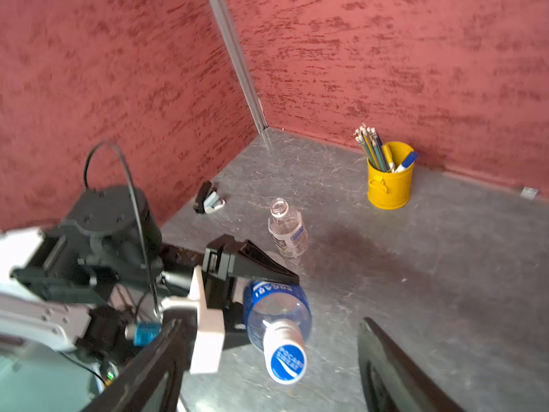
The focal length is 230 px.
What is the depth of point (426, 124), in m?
0.55
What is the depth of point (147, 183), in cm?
74.9
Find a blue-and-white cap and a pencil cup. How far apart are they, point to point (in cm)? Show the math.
Blue-and-white cap: at (284, 351), depth: about 16.4 cm
Pencil cup: at (389, 186), depth: about 49.6 cm
Difference across the image: about 28.1 cm
Depth difference = 49.6 - 16.4 = 33.2 cm
Distance = sqrt(difference across the image^2 + depth difference^2) = sqrt(28.1^2 + 33.2^2) = 43.5 cm
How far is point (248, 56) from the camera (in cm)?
79.1
